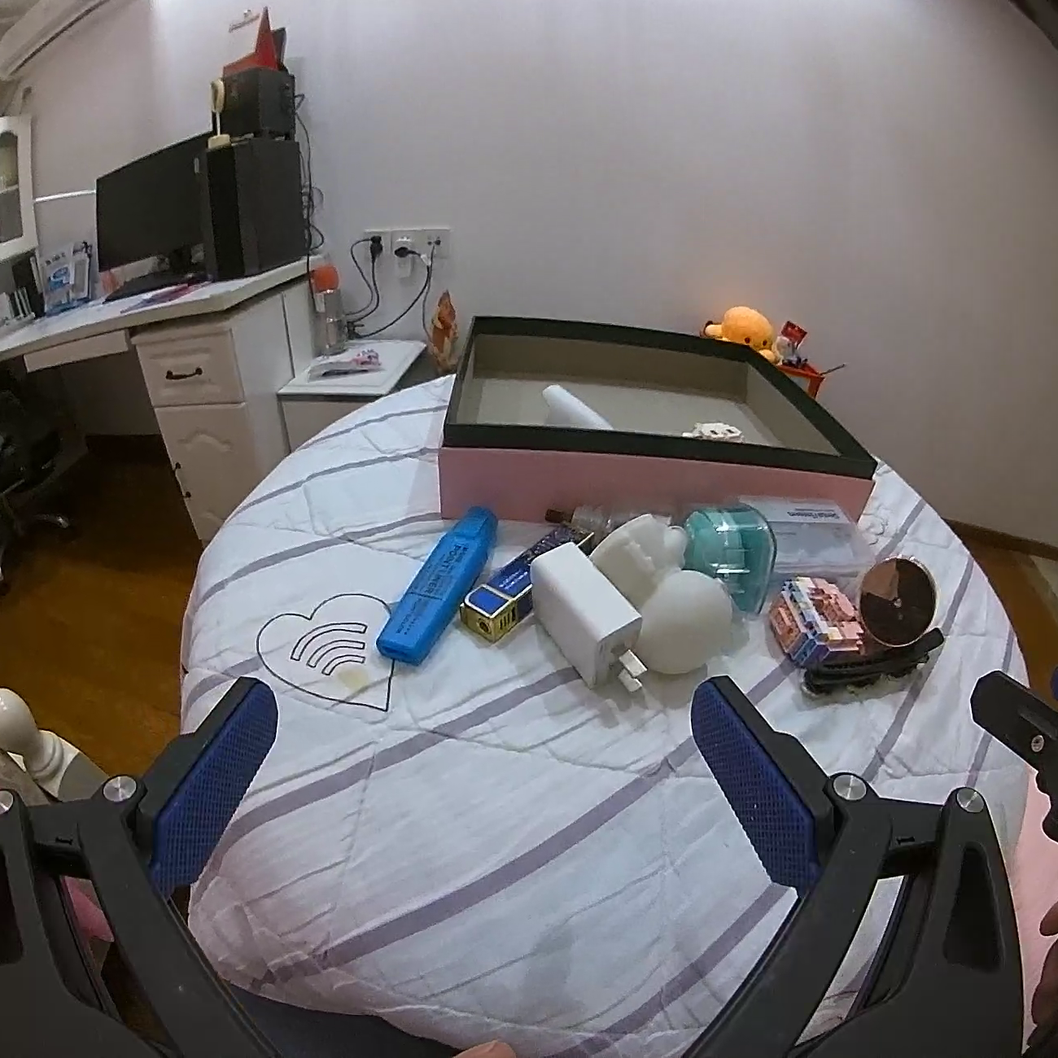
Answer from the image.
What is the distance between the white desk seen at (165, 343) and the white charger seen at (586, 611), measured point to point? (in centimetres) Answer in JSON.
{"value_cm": 115.4}

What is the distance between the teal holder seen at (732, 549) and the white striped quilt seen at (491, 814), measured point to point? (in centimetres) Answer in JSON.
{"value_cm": 15.7}

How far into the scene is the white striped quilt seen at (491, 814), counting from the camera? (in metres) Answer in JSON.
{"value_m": 0.153}

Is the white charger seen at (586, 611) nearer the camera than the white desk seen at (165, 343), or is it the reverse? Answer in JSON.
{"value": "white charger"}

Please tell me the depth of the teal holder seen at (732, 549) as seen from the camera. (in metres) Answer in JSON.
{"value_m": 0.214}

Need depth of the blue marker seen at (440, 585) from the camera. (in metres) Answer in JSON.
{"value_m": 0.225}

